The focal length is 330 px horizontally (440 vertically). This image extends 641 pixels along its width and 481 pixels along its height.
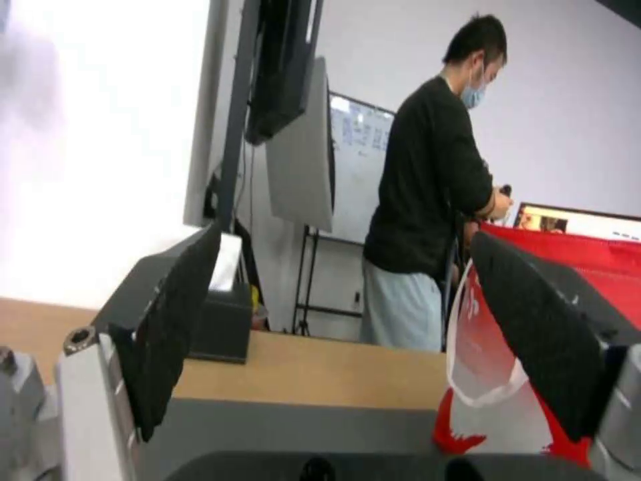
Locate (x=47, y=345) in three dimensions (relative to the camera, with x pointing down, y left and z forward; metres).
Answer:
(0.125, 0.437, 0.518)

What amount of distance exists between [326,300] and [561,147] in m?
2.725

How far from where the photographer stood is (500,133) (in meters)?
3.204

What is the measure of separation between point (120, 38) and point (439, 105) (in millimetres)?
1037

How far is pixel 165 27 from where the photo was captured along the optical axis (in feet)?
2.120

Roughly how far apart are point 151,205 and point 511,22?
11.891 feet

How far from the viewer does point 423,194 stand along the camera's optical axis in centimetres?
131.7

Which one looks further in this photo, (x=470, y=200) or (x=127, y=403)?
(x=470, y=200)

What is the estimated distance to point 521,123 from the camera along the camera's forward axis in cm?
323.7

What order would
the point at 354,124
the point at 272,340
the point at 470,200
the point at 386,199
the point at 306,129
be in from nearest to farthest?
the point at 272,340, the point at 470,200, the point at 386,199, the point at 306,129, the point at 354,124

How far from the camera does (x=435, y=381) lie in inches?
29.30

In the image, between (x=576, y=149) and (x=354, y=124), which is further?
(x=576, y=149)

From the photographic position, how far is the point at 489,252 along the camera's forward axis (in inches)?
4.48

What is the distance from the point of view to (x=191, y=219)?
2.599 feet

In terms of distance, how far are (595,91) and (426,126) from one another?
3345mm

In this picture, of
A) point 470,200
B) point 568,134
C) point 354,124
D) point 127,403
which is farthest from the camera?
point 568,134

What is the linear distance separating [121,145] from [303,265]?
2296 millimetres

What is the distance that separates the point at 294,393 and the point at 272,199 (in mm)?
1614

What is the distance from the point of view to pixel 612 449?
0.232 feet

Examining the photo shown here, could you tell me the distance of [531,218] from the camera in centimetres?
175.5

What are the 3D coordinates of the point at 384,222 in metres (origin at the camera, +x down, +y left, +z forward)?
(-0.066, -0.287, 1.422)

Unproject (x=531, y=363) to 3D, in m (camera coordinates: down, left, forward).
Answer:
(0.027, -0.063, 0.096)

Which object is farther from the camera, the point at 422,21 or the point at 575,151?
the point at 575,151
